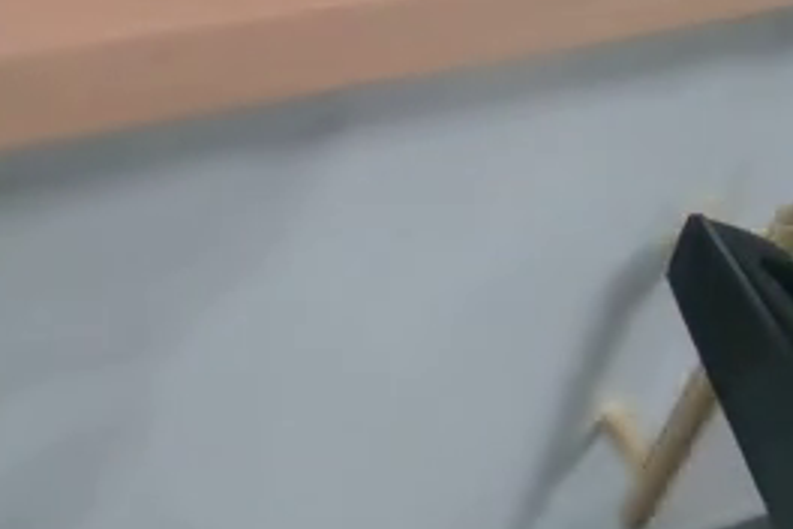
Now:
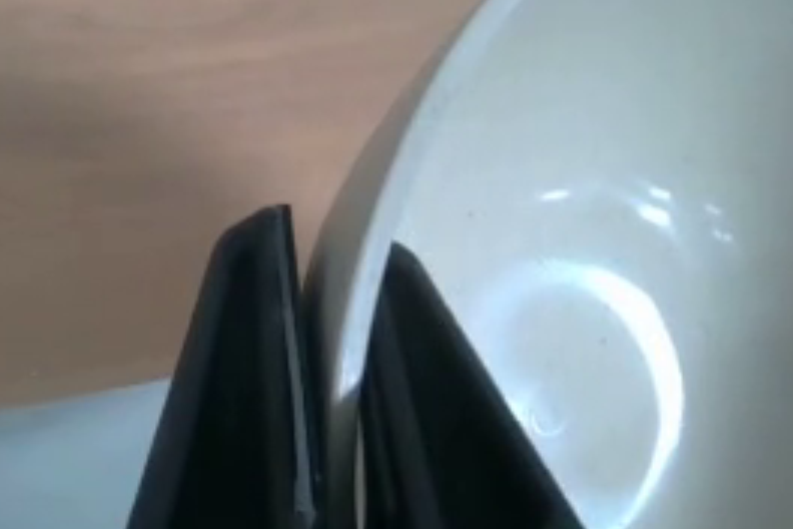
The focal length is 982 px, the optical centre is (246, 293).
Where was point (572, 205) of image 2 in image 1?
out of view
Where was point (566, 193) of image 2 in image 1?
out of view
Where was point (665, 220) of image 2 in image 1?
out of view
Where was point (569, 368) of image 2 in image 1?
out of view
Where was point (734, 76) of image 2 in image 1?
out of view
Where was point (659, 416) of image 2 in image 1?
out of view
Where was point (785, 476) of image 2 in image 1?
out of view
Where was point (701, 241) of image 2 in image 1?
out of view
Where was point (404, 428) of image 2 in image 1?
on the gripper
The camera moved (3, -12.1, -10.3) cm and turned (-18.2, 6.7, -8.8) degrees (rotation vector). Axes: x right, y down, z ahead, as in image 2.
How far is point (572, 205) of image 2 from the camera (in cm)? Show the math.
Match in image 1: out of view, so can't triangulate
Depth ≈ 16.1 cm
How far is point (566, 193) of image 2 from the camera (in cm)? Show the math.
Match in image 1: out of view, so can't triangulate
Depth ≈ 15.9 cm
